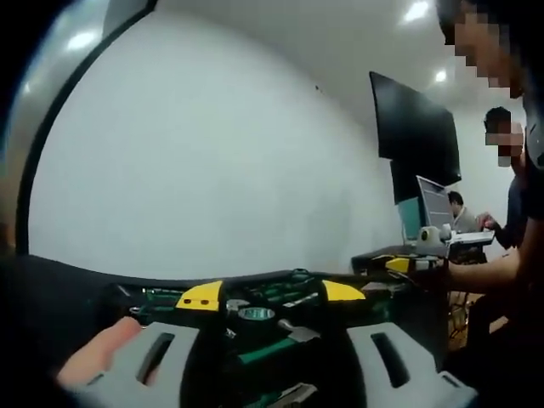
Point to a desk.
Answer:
(382, 255)

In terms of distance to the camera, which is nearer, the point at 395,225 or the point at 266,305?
the point at 266,305

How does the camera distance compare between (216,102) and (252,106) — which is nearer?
(216,102)

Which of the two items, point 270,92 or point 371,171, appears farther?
point 371,171

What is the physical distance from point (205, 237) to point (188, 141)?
0.381 metres

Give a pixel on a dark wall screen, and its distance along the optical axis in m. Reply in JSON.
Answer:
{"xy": [417, 127], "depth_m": 0.529}

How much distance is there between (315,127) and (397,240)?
2.033 metres

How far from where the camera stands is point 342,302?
72mm

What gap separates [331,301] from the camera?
0.075 meters

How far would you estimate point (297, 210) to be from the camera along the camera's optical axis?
96.0 cm

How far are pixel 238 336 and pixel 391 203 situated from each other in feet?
8.364

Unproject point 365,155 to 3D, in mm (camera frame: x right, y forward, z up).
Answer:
(953, 1712, 515)

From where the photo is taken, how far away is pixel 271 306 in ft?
0.882

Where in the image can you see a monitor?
[432, 208]

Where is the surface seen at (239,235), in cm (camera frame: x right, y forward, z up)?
(-15.0, 72.0, -13.0)

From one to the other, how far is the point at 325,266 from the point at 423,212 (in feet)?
2.251

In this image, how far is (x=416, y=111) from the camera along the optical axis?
52.1 centimetres

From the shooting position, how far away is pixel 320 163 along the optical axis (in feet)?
3.782

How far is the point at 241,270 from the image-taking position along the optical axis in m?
0.698

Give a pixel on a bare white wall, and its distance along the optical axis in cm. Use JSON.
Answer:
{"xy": [212, 162], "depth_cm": 68.5}

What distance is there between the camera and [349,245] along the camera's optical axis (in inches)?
50.25
